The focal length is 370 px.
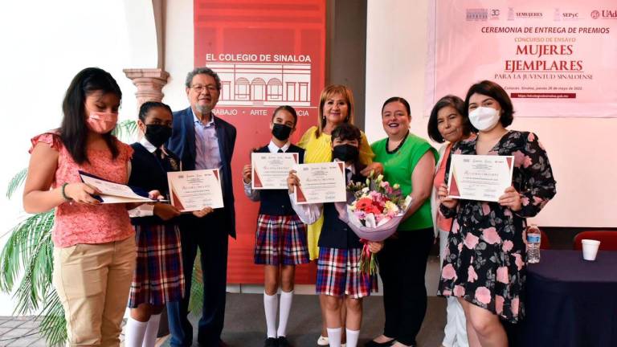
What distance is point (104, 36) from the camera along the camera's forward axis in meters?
4.12

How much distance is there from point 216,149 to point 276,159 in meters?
0.48

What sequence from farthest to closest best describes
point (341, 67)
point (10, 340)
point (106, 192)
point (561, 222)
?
1. point (341, 67)
2. point (561, 222)
3. point (10, 340)
4. point (106, 192)

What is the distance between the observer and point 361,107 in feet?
15.2

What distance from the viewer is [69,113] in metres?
1.56

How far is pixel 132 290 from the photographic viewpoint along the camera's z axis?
81.7 inches

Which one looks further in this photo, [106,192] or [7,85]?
[7,85]

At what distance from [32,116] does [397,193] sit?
408 centimetres

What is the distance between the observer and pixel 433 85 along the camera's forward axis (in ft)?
12.7

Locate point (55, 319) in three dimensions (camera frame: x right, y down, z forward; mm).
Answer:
(-1833, 1058, 2697)

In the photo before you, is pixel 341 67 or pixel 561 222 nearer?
pixel 561 222

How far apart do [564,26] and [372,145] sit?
2.62 m

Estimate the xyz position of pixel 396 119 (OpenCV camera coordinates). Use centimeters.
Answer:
(58, -36, 247)

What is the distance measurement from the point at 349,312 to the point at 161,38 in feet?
10.9

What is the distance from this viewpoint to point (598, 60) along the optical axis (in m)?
3.70

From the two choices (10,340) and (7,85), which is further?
(7,85)

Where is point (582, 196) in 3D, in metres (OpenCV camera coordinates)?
(2.82, 0.24, 3.82)

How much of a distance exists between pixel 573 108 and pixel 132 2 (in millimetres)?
4532

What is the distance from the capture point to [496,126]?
1.83 meters

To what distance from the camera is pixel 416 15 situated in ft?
12.6

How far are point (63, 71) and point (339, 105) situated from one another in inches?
133

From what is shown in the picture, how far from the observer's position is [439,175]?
2.57 meters

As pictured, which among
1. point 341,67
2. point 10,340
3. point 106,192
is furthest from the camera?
point 341,67
